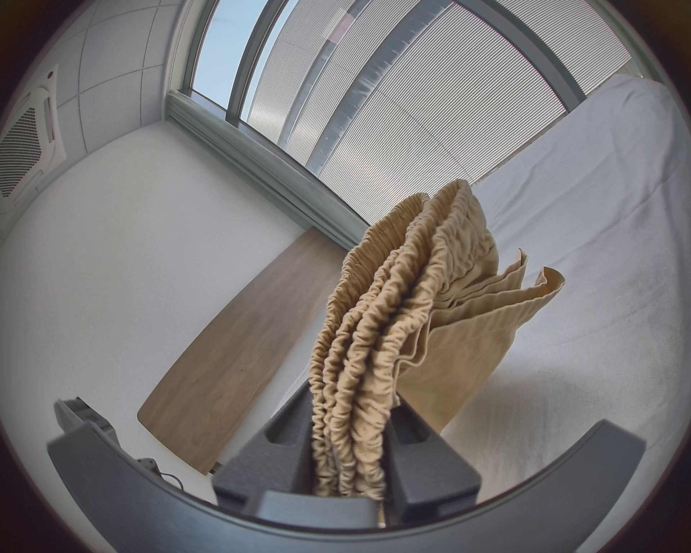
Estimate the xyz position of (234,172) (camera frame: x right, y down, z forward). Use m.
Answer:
(-0.883, -0.827, 1.242)

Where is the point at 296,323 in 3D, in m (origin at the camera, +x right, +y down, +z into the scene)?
(-0.257, 0.248, 0.950)

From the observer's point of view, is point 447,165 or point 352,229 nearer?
point 447,165

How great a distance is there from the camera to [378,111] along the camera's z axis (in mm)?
773

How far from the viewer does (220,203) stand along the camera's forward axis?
1.089 metres

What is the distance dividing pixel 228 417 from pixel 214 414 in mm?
62

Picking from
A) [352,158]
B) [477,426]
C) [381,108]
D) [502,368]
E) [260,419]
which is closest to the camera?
[477,426]

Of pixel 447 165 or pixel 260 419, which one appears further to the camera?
pixel 447 165

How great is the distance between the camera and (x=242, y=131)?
1076 mm

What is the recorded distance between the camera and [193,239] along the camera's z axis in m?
0.902

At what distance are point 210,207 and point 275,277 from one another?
0.686m

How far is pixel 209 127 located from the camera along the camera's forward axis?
1.001 meters

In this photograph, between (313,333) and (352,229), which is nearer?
(313,333)

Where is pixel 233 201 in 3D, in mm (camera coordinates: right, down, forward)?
(-785, -528, 1148)

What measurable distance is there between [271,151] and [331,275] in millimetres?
967

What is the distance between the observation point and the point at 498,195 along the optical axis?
0.482 m

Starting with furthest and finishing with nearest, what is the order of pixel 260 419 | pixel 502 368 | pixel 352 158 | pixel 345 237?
pixel 345 237 > pixel 352 158 > pixel 260 419 > pixel 502 368

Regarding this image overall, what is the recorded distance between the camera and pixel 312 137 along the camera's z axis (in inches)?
39.96

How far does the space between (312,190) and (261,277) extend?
616mm

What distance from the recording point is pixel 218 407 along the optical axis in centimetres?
60.0

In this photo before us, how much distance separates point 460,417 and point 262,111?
177.1cm

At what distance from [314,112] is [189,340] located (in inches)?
55.72

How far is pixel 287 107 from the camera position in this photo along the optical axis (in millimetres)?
930
